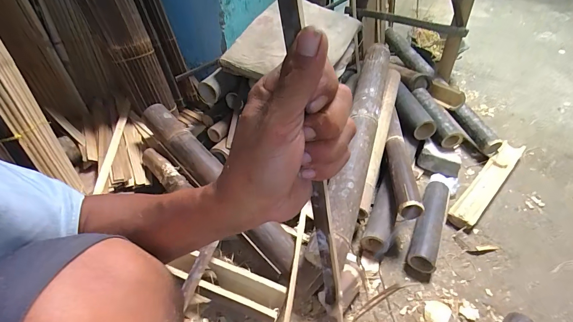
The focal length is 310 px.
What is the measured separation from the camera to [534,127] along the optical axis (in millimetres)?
1169

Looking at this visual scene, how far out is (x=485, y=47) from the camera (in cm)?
163.6

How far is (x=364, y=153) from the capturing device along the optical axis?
0.759 meters

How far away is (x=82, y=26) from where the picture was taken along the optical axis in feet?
2.895

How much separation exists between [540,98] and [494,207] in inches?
30.83

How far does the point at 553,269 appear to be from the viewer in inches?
29.30

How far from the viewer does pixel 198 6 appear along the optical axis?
94.0 centimetres

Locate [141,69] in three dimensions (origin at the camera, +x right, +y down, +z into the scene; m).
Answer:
(-0.414, -0.261, 0.883)

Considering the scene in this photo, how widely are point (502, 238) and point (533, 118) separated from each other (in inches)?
26.73

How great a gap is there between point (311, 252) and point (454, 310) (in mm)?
343

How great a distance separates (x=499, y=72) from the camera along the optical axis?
1.477m

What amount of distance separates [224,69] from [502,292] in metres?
0.890

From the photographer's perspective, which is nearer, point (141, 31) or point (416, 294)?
point (416, 294)

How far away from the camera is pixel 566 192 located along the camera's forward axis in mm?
933

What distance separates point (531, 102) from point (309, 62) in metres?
1.520

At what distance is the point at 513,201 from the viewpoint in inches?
34.93

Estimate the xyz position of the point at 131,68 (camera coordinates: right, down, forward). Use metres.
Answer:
(-0.444, -0.264, 0.887)

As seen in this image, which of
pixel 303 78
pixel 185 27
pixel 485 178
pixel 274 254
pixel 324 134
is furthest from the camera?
pixel 185 27

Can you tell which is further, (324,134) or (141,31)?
(141,31)

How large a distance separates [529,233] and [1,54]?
126.7 cm

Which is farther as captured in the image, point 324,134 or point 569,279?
point 569,279

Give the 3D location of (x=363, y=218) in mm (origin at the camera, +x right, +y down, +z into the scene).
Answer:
(200, 149, 806)

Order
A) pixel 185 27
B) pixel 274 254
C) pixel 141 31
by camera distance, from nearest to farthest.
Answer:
pixel 274 254 < pixel 141 31 < pixel 185 27
